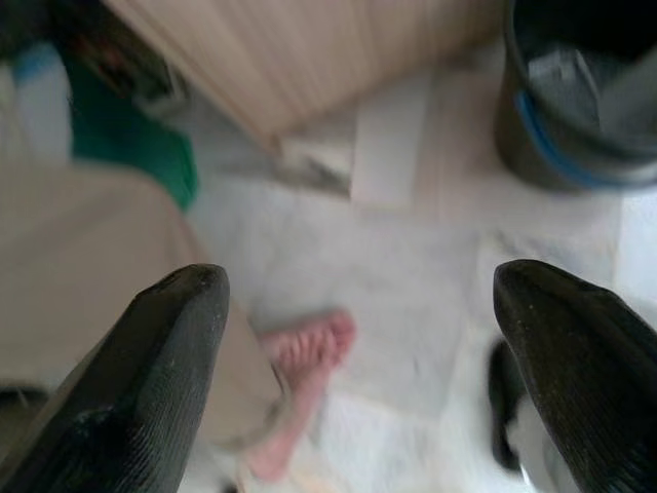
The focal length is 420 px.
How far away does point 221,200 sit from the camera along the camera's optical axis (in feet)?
2.664

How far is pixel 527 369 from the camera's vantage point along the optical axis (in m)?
0.087

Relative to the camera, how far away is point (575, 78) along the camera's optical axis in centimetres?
64.7

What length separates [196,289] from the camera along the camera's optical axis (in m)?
0.081

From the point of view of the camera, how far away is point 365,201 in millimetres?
726

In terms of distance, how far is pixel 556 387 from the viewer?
75 millimetres

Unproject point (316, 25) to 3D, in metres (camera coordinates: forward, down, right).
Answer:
(0.495, -0.262, -0.019)

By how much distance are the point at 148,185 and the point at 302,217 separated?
19.25 inches

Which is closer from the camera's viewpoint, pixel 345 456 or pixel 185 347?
pixel 185 347

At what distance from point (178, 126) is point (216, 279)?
86.8 centimetres

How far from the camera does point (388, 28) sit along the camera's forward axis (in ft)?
1.799

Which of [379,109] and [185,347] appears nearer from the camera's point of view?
[185,347]

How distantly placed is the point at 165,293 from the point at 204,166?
0.812 m

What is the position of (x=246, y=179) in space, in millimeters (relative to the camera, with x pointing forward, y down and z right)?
(805, -126, -165)

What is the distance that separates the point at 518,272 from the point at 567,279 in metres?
0.012

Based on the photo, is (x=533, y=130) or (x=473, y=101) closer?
(x=533, y=130)

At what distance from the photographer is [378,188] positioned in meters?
0.727

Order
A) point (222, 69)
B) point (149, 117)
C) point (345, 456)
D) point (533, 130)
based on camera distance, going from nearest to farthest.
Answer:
point (533, 130)
point (222, 69)
point (345, 456)
point (149, 117)

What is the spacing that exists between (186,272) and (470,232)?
0.645 m

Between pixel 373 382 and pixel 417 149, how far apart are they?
1.320 feet

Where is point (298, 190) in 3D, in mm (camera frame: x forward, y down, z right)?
(764, -99, -62)

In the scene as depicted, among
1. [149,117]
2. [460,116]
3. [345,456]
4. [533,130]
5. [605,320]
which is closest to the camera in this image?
[605,320]

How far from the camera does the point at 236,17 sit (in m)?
0.443
